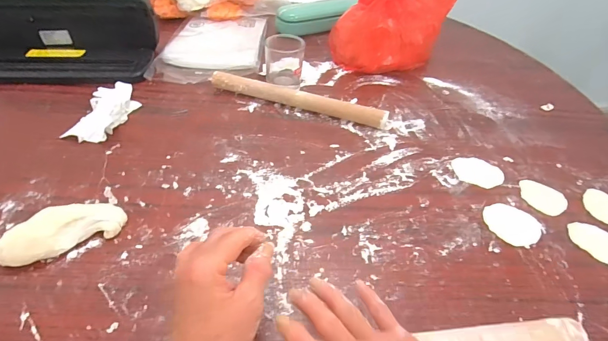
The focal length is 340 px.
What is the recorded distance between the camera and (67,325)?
0.300m

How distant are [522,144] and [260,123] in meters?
0.408

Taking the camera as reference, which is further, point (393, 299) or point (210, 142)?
point (210, 142)

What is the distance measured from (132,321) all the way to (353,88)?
1.607ft

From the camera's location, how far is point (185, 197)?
0.411 meters

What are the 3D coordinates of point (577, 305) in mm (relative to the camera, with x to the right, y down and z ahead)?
(275, 135, 356)

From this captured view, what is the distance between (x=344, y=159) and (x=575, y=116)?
18.31 inches

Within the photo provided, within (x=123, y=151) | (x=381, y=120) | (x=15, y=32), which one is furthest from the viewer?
(x=15, y=32)

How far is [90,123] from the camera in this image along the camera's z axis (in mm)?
486

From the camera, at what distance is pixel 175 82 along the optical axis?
0.580 metres

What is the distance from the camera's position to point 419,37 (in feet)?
2.059

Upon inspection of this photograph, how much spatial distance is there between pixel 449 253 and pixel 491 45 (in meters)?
0.628

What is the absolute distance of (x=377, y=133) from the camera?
527 millimetres

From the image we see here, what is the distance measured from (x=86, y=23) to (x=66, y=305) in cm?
53.8

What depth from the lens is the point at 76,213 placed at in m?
0.349

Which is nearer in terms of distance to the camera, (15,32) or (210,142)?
(210,142)

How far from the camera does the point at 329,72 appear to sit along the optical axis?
656 millimetres

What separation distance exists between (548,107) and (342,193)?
45.1cm

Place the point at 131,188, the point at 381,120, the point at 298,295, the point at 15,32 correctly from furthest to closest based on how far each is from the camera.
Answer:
the point at 15,32
the point at 381,120
the point at 131,188
the point at 298,295

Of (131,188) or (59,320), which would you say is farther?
(131,188)

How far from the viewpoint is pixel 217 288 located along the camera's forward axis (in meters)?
0.237

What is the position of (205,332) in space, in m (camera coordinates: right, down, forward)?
(-0.065, 0.106, 0.226)

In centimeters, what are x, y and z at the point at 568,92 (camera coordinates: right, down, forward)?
(50.4, -15.0, 66.2)
